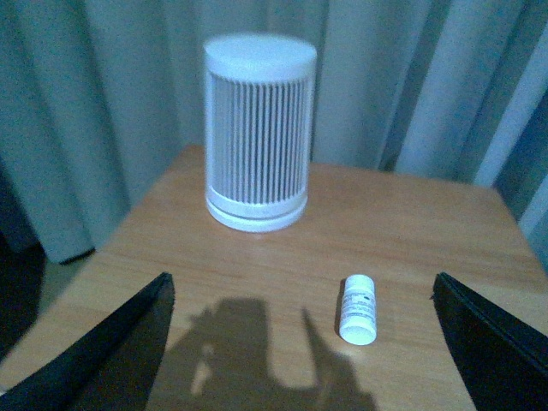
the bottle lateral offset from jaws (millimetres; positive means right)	60
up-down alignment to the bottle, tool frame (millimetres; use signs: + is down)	140
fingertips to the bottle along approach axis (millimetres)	122
